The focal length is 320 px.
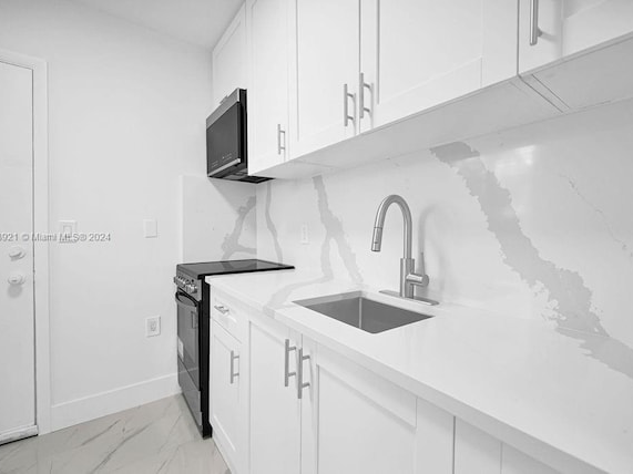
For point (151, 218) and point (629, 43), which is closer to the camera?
point (629, 43)

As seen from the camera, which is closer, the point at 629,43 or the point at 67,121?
the point at 629,43

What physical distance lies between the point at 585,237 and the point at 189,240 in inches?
85.1

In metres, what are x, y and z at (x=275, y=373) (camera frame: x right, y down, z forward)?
(-0.14, 0.48, 1.11)

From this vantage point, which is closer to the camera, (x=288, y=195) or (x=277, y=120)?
(x=277, y=120)

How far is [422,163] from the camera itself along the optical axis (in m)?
1.27

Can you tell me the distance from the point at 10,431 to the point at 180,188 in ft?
5.49

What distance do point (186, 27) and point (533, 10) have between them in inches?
87.4

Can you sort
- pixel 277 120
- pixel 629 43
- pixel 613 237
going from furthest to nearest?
pixel 277 120
pixel 613 237
pixel 629 43

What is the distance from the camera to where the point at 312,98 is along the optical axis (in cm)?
128

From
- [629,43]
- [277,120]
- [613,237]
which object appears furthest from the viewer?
[277,120]

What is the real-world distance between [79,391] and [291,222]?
66.2 inches

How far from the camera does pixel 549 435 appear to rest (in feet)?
1.37

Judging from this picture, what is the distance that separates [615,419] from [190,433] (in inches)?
79.0

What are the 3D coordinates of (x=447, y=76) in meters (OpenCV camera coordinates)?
(0.33, -0.40, 0.79)

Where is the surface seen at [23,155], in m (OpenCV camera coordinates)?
(-1.63, -0.45, 1.79)

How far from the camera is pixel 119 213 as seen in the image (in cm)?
209

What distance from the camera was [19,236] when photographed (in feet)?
5.86

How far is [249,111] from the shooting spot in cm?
180

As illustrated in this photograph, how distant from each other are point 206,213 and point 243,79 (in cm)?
95

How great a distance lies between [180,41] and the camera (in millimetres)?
2288

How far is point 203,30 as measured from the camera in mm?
2176

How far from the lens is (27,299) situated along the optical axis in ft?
5.95
